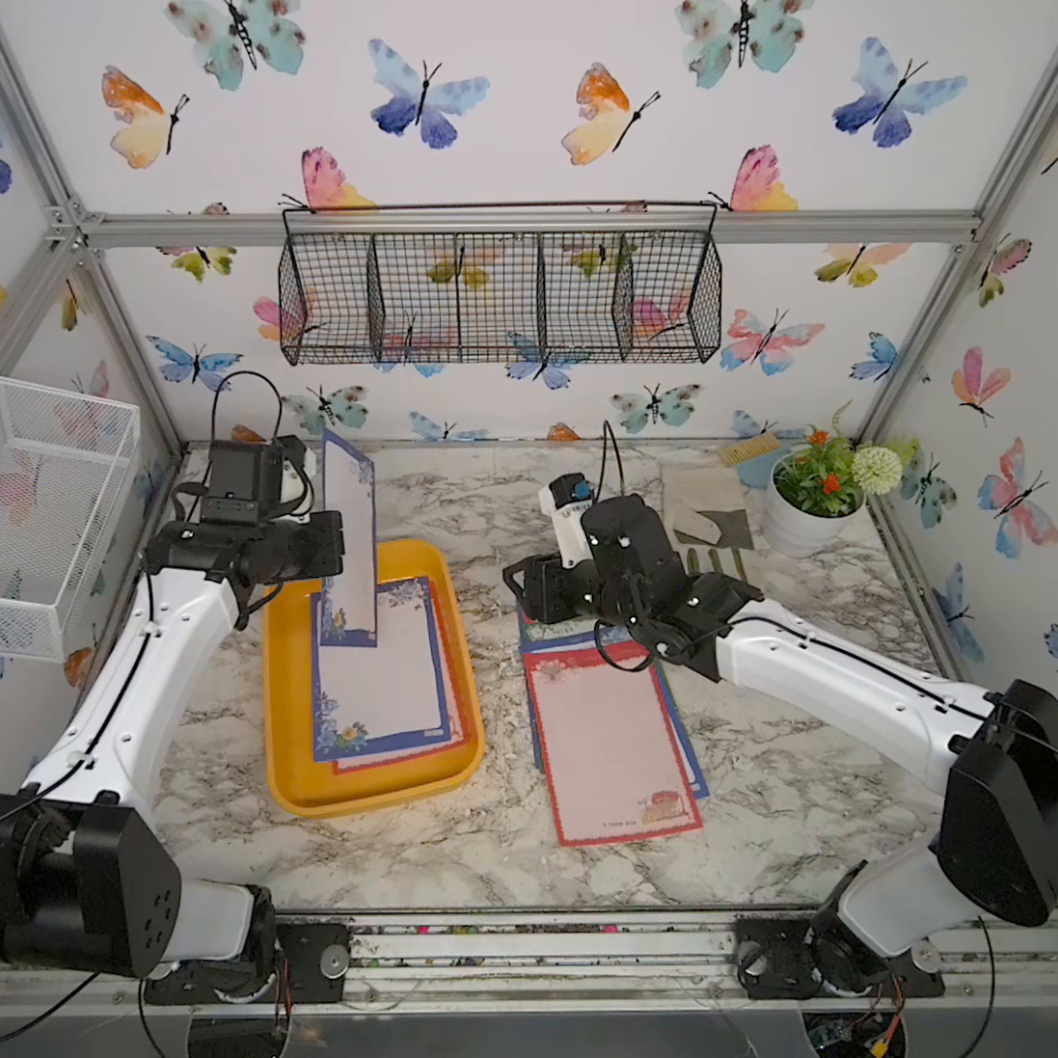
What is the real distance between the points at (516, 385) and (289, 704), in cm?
59.9
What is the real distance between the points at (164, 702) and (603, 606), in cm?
38.7
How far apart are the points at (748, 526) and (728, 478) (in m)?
0.100
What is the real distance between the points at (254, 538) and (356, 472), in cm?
34.3
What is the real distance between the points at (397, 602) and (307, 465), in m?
0.328
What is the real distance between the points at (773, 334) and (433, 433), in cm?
56.8
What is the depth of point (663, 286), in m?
1.000
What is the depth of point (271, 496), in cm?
64.4
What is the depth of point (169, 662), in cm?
48.8
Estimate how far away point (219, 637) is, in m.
0.543
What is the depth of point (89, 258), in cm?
96.5
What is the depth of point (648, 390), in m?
1.199
